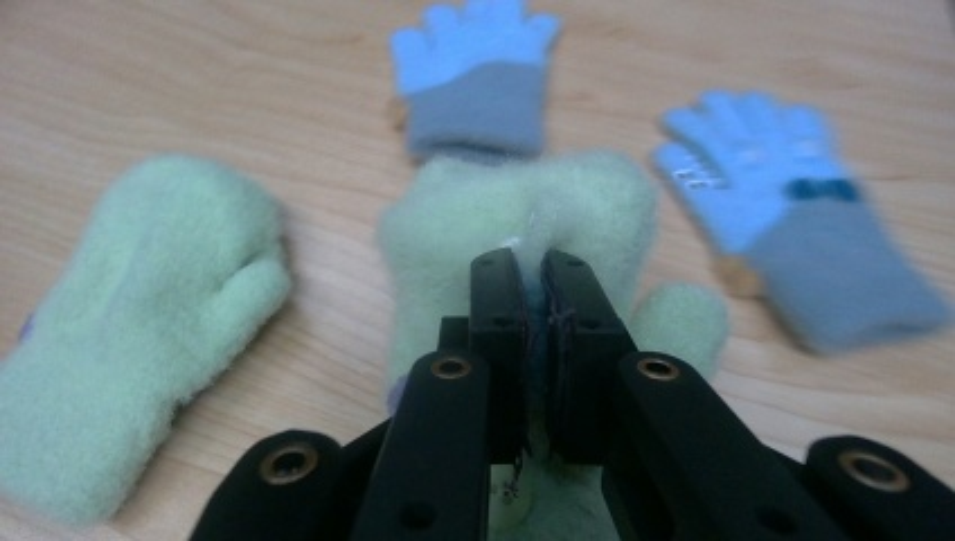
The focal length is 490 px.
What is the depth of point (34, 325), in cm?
15.1
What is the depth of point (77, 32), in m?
0.262
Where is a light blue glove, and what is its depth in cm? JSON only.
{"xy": [469, 59], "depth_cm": 23.9}
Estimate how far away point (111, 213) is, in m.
0.169
